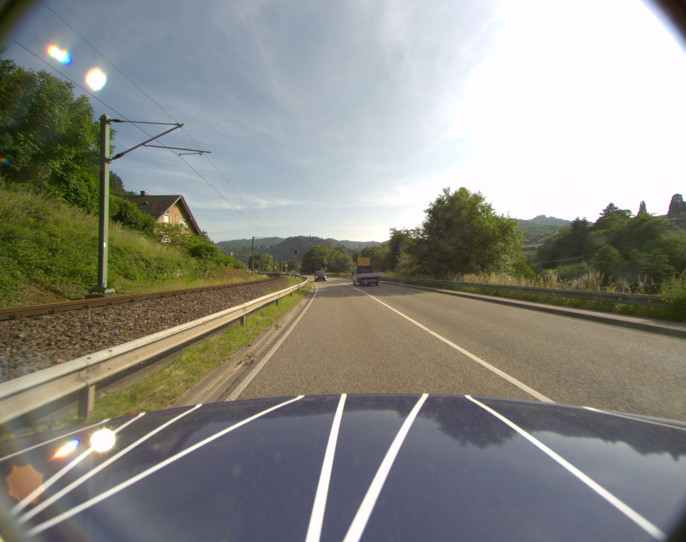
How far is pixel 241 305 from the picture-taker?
10.4 m

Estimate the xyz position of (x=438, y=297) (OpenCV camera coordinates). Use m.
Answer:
(5.58, 1.40, 14.34)

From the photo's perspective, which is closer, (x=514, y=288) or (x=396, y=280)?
(x=514, y=288)

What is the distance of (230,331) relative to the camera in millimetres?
6384

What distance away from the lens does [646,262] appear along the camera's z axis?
5468cm

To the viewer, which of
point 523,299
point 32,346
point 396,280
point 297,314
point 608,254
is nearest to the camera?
point 32,346

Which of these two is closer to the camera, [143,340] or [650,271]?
[143,340]

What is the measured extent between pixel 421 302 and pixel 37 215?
19.6 meters

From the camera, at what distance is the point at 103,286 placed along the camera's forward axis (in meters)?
10.2

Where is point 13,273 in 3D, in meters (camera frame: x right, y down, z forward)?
(-12.36, -0.01, 8.99)

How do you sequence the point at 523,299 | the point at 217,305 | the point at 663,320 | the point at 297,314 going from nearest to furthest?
1. the point at 663,320
2. the point at 217,305
3. the point at 297,314
4. the point at 523,299

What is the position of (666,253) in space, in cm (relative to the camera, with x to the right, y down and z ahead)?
(8152, -499, 6106)

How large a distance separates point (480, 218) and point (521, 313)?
14.9m

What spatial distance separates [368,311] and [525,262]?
29.4m

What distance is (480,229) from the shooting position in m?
19.7

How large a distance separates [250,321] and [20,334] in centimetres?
438

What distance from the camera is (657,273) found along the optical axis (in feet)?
178

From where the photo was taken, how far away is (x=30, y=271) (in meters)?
9.47

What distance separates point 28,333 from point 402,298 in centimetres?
1378

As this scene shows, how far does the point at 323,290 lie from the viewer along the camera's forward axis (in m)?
22.0

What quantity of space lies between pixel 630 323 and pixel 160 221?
4014 centimetres

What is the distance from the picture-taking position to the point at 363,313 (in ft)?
32.2

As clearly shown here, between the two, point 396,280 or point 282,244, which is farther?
point 282,244
